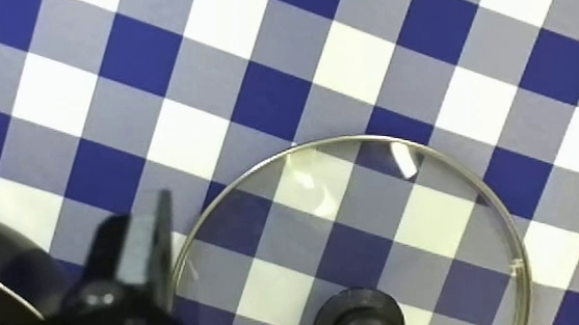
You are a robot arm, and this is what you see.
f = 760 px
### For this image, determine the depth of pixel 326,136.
Roughly 50.0 centimetres from the viewpoint.

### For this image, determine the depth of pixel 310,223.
Roughly 51.2 centimetres from the viewpoint.

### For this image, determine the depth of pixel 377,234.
Roughly 52.0 centimetres from the viewpoint.

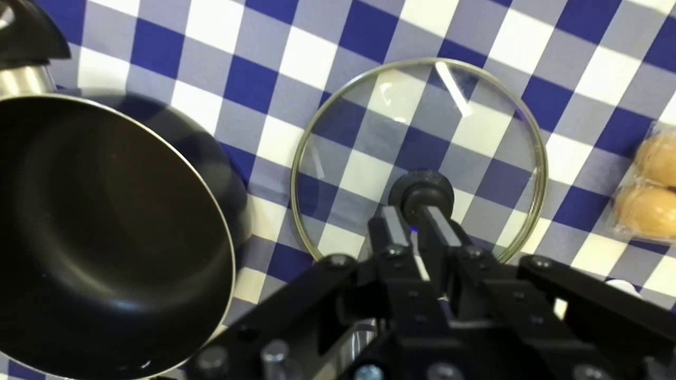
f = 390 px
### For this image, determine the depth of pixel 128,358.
Roughly 35.8 centimetres from the viewpoint.

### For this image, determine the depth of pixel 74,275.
Roughly 41.2 centimetres from the viewpoint.

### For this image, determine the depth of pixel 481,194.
Roughly 39.0 centimetres from the viewpoint.

